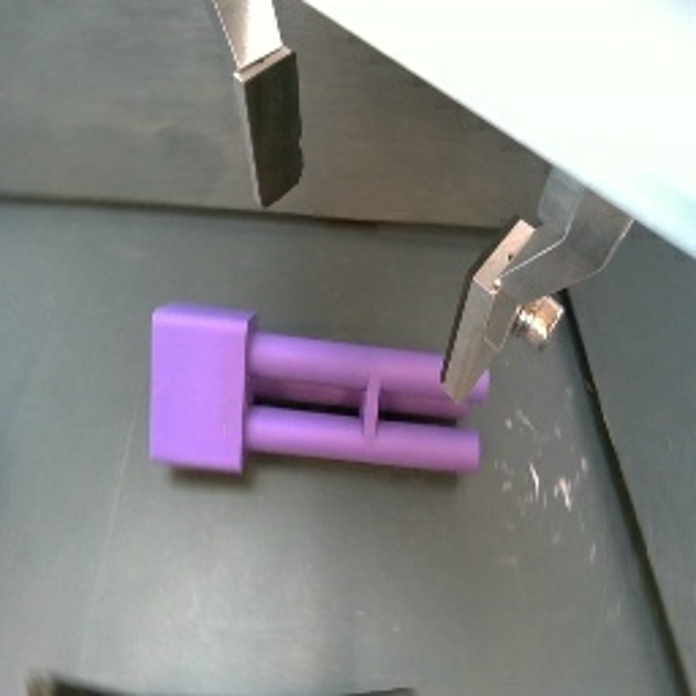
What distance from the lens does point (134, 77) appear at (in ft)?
0.859

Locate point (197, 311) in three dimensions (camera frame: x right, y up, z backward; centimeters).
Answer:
(-6.3, 1.2, -18.6)

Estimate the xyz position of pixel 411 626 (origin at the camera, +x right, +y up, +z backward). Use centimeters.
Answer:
(3.1, -9.1, -18.4)

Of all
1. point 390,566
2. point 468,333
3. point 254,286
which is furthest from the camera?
point 254,286

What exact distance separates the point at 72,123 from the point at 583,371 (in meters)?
0.335

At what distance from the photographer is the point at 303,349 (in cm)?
19.1

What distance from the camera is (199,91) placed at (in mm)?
264

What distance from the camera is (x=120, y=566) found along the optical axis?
0.188 metres

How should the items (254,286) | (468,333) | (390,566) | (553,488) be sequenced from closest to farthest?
(468,333) < (390,566) < (553,488) < (254,286)

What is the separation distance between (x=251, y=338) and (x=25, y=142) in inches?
8.09

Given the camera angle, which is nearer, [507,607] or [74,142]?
[507,607]

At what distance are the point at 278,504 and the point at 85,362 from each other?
124 millimetres

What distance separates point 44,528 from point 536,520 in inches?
9.17

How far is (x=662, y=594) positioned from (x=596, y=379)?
8.3 cm

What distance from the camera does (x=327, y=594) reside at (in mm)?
188

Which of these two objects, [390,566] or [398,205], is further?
[398,205]

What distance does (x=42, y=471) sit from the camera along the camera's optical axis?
0.669 ft

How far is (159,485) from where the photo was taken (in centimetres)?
20.4

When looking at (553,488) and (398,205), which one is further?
(398,205)

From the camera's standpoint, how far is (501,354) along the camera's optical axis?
0.822 feet

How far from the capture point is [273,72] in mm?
129

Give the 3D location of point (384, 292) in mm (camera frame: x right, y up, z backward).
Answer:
(28, 26, -265)

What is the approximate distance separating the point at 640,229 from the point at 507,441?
12.5 cm
